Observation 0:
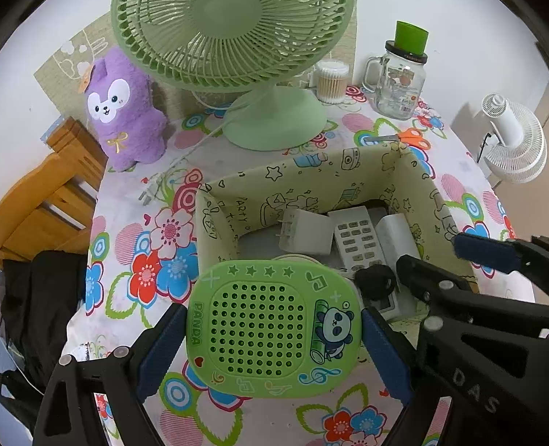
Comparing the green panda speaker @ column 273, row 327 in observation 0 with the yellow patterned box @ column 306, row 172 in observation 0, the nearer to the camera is the green panda speaker.
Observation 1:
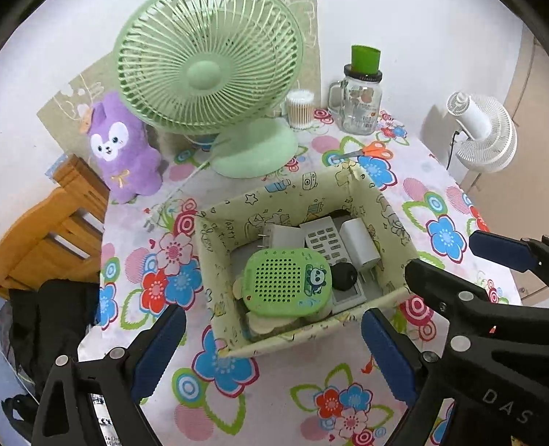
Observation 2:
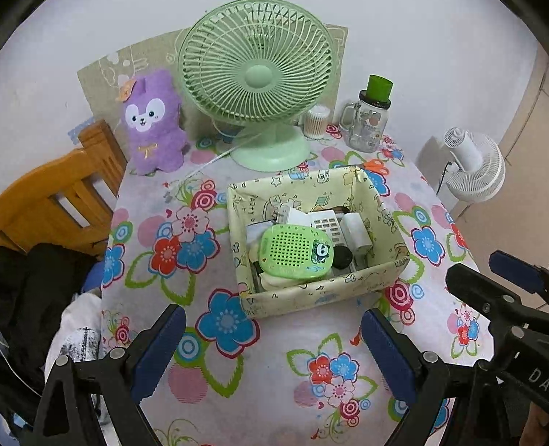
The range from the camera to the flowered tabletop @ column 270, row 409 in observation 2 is 206 mm.
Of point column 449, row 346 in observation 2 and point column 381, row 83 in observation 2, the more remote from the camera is point column 381, row 83 in observation 2.
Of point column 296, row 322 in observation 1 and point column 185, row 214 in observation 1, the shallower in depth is point column 296, row 322 in observation 1.
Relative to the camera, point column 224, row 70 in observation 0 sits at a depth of 171 mm.
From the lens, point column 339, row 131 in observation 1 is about 430 mm away.
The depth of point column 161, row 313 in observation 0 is 223 mm.
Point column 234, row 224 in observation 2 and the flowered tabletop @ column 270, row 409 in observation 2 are 236 mm apart.
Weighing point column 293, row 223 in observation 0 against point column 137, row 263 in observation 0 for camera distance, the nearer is point column 293, row 223 in observation 0.
